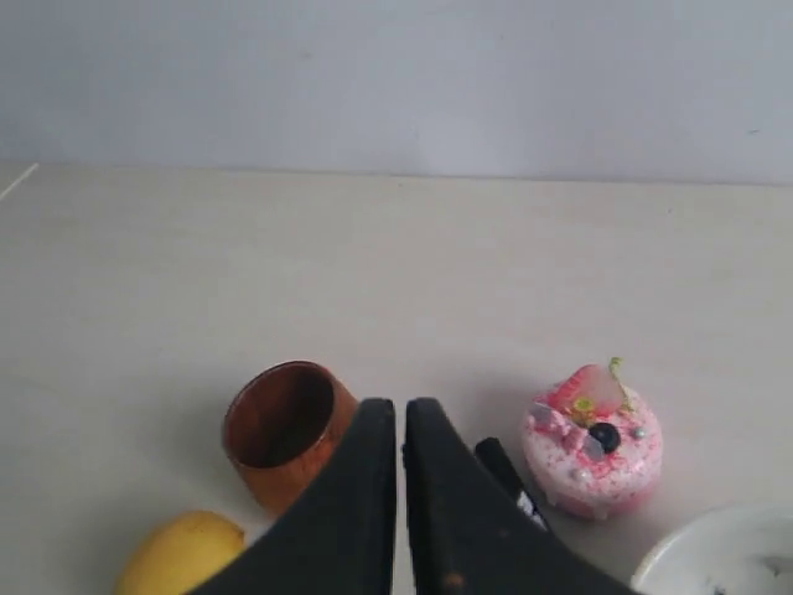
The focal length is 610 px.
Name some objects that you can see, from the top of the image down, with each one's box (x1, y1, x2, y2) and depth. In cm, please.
1. pink cake: [523, 358, 663, 519], 30.7 cm
2. brown cup: [223, 361, 357, 517], 36.9 cm
3. white plate: [631, 505, 793, 595], 25.8 cm
4. yellow lemon: [115, 511, 244, 595], 31.4 cm

